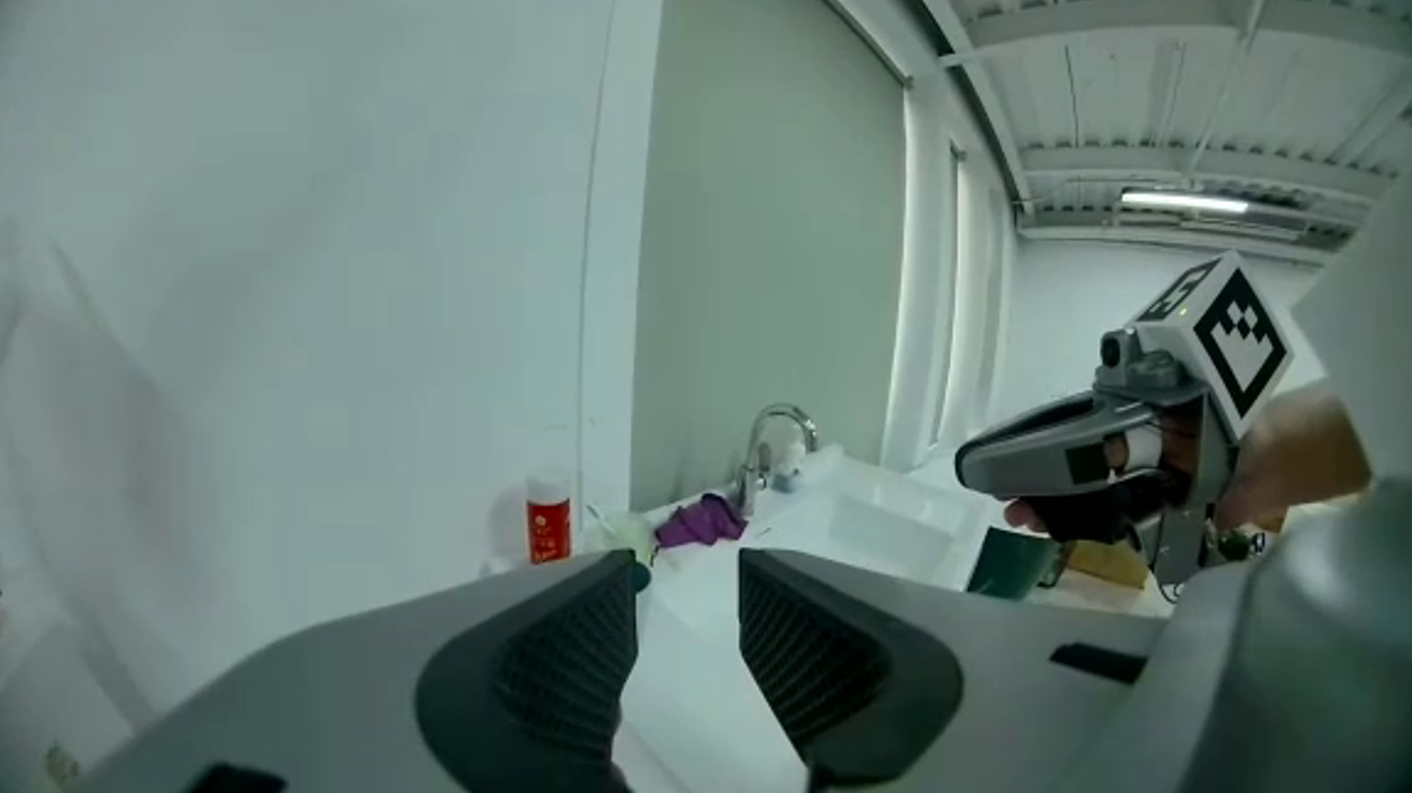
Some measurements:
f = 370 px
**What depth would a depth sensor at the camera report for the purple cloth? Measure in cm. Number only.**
66.9

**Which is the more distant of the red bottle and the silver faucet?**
silver faucet

